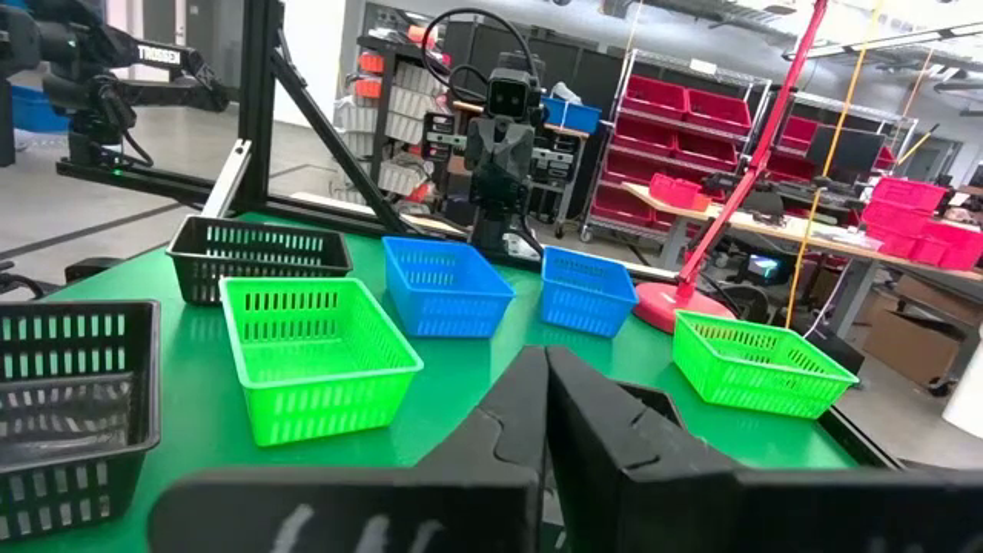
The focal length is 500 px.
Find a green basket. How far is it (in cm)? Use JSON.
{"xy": [332, 340], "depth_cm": 43.7}
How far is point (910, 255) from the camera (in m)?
2.453
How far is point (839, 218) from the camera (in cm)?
320.1
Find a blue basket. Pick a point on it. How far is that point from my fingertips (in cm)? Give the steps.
Where the fingertips would meet: at (542, 364), depth ~ 10.9 cm
Blue basket: at (589, 298), depth ~ 56.0 cm
Forward = object depth - fingertip depth = 56.0 - 10.9 = 45.1 cm
Right of the fingertips ~ 9.7 cm
Down from the fingertips ~ 0.3 cm
Distance = sqrt(forward**2 + right**2 + down**2) = sqrt(45.1**2 + 9.7**2 + 0.3**2) = 46.1 cm
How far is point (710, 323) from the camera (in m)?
0.562
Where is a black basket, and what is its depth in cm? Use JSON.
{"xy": [80, 347], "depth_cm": 31.9}
